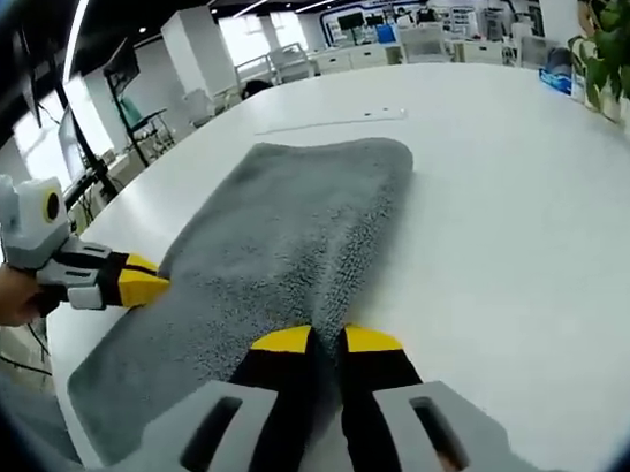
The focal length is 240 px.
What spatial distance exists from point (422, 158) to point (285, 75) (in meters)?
2.87

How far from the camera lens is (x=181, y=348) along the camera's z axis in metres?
0.13

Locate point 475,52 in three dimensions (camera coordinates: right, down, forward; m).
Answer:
(1.491, -1.673, 1.400)

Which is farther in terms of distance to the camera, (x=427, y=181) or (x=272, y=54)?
(x=272, y=54)

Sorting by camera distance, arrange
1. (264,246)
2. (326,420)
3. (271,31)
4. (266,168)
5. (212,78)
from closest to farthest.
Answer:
(326,420) < (264,246) < (266,168) < (212,78) < (271,31)

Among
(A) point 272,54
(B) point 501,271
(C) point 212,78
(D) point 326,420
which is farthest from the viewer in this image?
(C) point 212,78

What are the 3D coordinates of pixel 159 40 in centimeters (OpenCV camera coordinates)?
(-328.7, -393.8, 301.1)

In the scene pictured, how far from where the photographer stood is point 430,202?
177mm

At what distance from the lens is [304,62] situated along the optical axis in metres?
2.27

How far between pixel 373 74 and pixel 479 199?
0.65m

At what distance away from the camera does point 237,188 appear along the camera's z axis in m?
0.23

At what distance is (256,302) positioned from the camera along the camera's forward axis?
0.14m

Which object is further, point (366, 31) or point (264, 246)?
point (366, 31)

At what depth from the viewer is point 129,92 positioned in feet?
9.79

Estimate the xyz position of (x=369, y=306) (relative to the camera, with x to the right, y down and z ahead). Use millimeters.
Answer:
(31, 41, 134)

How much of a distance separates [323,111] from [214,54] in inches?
181.63

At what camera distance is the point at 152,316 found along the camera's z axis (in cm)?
15.1

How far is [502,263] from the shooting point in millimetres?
120

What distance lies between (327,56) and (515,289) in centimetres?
287.1

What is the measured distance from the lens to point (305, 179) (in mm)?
201

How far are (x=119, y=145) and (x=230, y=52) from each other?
3.06 meters

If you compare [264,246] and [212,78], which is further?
[212,78]

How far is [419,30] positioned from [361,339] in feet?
9.01
